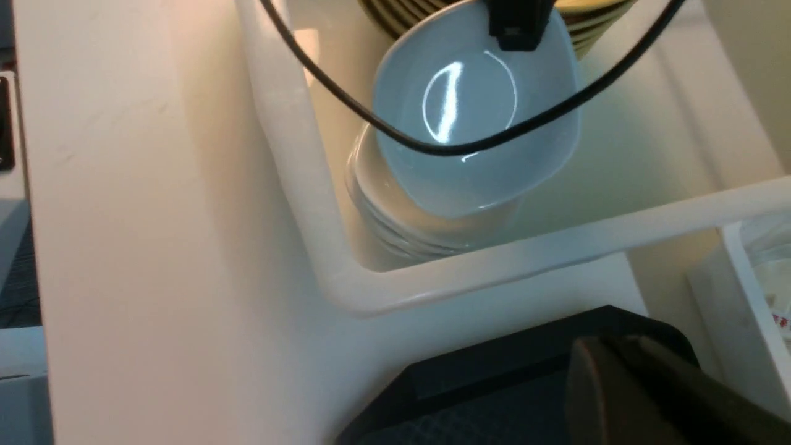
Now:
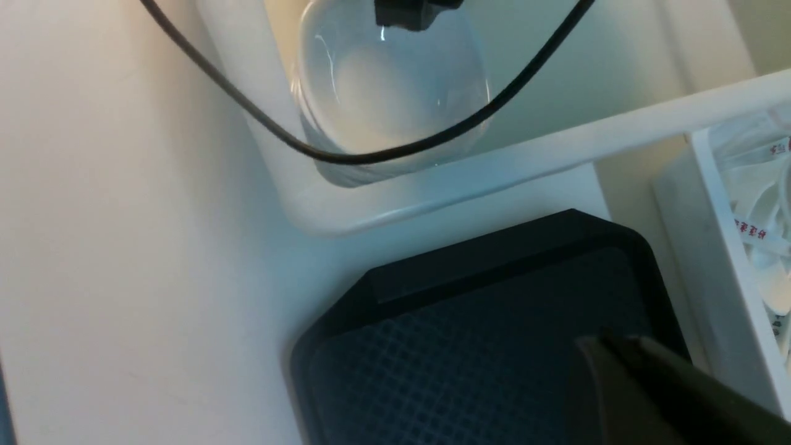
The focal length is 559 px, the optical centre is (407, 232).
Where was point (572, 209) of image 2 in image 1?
[608, 305]
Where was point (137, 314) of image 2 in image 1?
[186, 408]
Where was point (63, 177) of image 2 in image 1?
[127, 277]
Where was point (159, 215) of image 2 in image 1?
[211, 312]
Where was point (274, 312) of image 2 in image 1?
[316, 407]
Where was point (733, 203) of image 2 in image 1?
[769, 296]
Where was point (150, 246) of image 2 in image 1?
[202, 341]
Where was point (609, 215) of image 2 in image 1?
[647, 312]
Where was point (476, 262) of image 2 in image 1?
[514, 357]
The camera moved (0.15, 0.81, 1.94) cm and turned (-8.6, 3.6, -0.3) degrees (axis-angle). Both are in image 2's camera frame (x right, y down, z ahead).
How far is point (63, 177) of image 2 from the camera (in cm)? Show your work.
Match in image 1: (127, 277)
Lens distortion: small
With the camera's turn undone = (127, 277) rotated by (8.6, -3.6, 0.3) degrees = (82, 191)
Shift in x = 82 - 63 = 19 px
Pixels from centre = 82 - 407 = -325 px
Depth = (focal length · move right - pixels from centre · move ahead) / shift = (559 · 0.15 - (-325) · 1.94) / 19 = (83.85 - (-630.5)) / 19 = 714.35 / 19 = 37.6 cm
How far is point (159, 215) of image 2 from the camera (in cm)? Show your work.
Match in image 1: (211, 312)
Lens distortion: small
With the camera's turn undone = (211, 312) rotated by (8.6, -3.6, 0.3) degrees = (173, 227)
Shift in x = 173 - 159 = 14 px
Pixels from centre = 173 - 407 = -234 px
Depth = (focal length · move right - pixels from centre · move ahead) / shift = (559 · 0.15 - (-234) · 1.94) / 14 = (83.85 - (-453.96)) / 14 = 537.81 / 14 = 38.4 cm
